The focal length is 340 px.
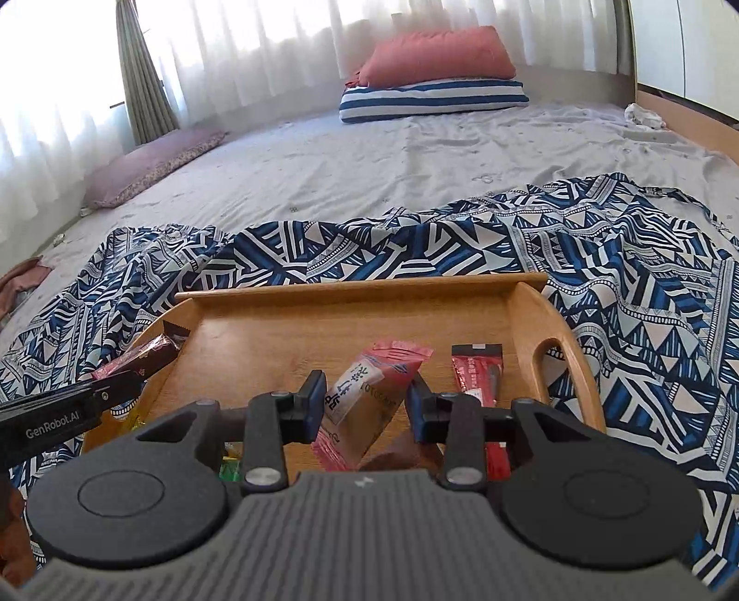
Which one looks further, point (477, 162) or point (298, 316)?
point (477, 162)

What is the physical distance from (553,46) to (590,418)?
1.533 meters

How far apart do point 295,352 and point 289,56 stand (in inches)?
57.67

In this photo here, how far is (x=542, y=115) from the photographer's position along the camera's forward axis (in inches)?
32.70

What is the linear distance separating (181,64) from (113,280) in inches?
55.55

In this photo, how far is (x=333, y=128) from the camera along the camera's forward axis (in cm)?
102.2

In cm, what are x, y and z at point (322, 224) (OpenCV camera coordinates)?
(-5.2, -8.3, 40.1)

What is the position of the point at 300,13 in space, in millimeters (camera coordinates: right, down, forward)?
(-279, -1192, 1081)

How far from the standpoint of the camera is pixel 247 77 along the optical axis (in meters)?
1.280

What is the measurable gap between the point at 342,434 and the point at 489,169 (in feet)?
1.744

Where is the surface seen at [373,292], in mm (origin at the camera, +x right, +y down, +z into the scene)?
(6, -2, 299)

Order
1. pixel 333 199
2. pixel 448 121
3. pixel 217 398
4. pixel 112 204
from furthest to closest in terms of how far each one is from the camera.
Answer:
1. pixel 112 204
2. pixel 448 121
3. pixel 333 199
4. pixel 217 398

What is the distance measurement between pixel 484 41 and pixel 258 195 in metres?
0.940

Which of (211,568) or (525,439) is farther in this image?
(525,439)

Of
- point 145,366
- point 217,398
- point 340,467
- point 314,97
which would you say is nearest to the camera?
point 340,467

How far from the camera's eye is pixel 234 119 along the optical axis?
4.655 ft

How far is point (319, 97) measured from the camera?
1329mm

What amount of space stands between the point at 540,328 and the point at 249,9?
5.450 feet

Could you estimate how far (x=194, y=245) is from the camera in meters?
0.475

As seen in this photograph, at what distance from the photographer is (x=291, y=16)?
3.577ft

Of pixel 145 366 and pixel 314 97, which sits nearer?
pixel 145 366

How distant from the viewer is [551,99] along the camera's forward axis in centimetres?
105.1

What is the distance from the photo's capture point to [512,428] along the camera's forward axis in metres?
0.079
